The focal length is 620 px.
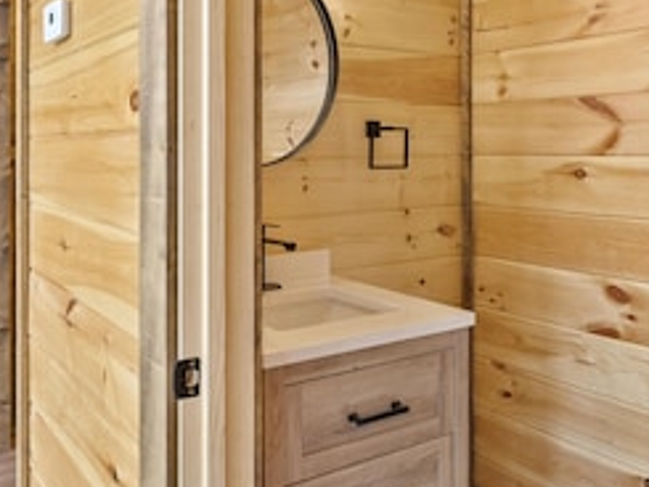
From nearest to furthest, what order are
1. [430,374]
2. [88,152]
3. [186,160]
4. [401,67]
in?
[186,160], [88,152], [430,374], [401,67]

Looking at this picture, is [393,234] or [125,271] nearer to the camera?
[125,271]

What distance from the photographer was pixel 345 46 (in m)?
2.10

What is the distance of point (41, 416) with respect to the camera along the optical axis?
1452 millimetres

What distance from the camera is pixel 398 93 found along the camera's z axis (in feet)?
7.49

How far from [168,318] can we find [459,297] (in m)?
1.81

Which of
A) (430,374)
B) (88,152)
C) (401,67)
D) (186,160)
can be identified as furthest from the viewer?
(401,67)

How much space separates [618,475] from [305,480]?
1.24m

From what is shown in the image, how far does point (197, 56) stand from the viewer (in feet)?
2.79

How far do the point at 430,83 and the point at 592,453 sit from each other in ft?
4.12

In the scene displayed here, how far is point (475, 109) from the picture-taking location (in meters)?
2.48

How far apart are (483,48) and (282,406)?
162 centimetres

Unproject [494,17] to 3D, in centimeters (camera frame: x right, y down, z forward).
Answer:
(55, -81, 239)

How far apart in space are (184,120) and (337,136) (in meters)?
1.31

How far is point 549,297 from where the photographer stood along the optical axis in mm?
2400

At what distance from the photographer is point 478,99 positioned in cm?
247

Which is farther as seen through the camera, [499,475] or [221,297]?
[499,475]

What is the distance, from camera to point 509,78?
2381 millimetres

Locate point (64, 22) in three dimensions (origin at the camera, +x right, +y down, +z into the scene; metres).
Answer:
(-0.52, -0.45, 1.13)

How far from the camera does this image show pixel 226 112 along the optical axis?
2.93 feet

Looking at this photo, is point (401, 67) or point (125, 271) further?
point (401, 67)

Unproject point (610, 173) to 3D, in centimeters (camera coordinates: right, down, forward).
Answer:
(79, -24, 222)

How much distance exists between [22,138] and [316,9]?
1.05 metres
